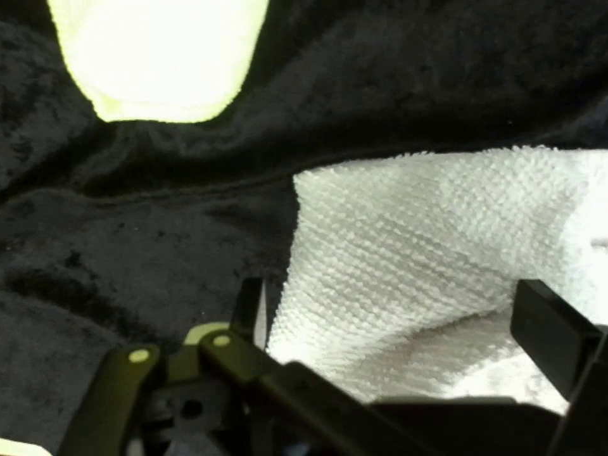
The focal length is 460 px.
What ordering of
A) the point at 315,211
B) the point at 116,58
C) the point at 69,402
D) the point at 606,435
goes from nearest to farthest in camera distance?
the point at 606,435 < the point at 116,58 < the point at 315,211 < the point at 69,402

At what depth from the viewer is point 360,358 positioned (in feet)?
0.610

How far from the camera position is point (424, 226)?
0.578 feet

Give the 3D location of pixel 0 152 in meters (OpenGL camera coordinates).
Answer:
(-0.134, 0.033, -0.205)

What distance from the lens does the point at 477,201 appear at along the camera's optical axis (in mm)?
177

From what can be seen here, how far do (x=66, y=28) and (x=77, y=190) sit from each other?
79mm

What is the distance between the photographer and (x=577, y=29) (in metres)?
0.190

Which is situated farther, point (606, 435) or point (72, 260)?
point (72, 260)

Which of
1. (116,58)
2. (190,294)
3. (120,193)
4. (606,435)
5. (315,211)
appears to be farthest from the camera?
(190,294)

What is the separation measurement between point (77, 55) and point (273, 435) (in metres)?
0.137

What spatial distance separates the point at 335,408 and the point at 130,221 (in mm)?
166

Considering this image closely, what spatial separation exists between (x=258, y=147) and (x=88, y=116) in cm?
7.4

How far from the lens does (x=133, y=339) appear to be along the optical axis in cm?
24.8

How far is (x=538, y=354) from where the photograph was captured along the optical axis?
0.144 metres

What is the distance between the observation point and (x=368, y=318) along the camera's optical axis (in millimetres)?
179

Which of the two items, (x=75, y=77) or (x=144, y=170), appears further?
(x=144, y=170)

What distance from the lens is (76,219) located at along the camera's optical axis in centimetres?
21.8

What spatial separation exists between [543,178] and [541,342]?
0.224 ft

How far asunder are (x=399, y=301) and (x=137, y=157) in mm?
129

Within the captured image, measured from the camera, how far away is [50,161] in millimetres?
207

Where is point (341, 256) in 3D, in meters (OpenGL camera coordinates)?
(0.015, -0.011, -0.183)

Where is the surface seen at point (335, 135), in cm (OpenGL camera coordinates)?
(1.4, 4.1, -20.7)

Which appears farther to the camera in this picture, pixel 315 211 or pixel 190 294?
pixel 190 294
